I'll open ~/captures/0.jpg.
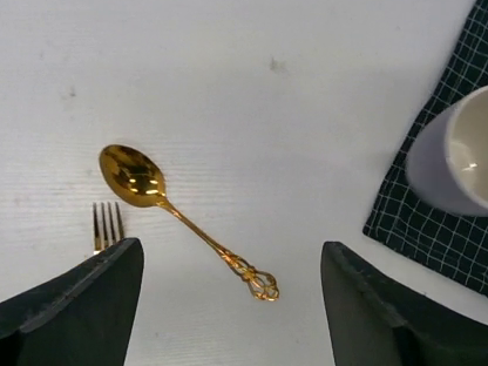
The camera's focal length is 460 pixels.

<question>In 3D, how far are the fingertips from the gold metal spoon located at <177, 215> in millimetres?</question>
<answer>272 millimeters</answer>
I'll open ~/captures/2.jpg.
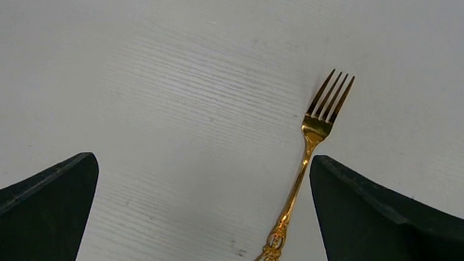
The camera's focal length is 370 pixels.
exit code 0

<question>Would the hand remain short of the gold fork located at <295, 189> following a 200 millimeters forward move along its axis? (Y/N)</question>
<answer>N</answer>
